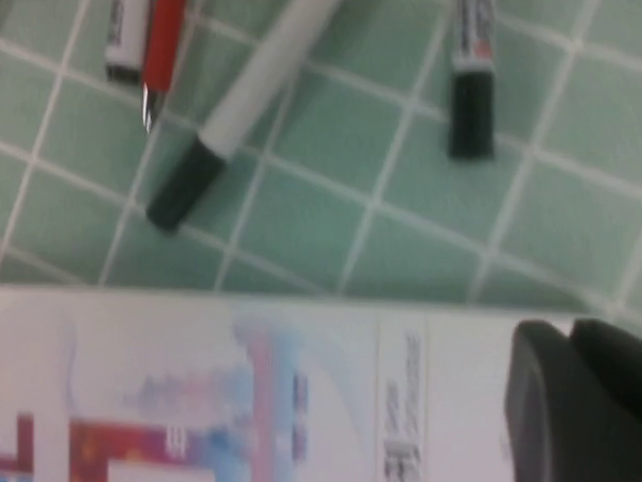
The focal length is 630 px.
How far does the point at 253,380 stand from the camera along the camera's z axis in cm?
25.1

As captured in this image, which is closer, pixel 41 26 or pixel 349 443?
pixel 349 443

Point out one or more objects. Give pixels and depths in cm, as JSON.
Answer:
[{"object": "leaflet", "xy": [212, 388], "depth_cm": 25.4}]

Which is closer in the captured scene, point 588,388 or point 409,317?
point 588,388

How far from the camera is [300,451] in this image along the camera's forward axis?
0.811 ft

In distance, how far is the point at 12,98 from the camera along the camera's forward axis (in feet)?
0.927

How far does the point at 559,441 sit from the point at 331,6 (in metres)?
0.212

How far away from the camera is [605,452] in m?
0.064

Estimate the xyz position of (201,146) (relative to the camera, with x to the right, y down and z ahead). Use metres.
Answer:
(-0.048, -0.038, 0.254)

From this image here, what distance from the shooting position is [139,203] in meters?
0.273

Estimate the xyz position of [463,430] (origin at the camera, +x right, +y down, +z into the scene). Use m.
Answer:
(0.053, 0.070, 0.238)

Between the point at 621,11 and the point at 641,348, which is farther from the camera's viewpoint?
the point at 621,11

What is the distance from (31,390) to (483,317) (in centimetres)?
18.8

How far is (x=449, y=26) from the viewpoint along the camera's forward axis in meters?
0.251

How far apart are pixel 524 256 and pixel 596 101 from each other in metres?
0.063

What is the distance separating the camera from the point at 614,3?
9.46 inches

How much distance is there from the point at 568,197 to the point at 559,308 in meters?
0.042

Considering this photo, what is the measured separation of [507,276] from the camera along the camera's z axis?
247 millimetres
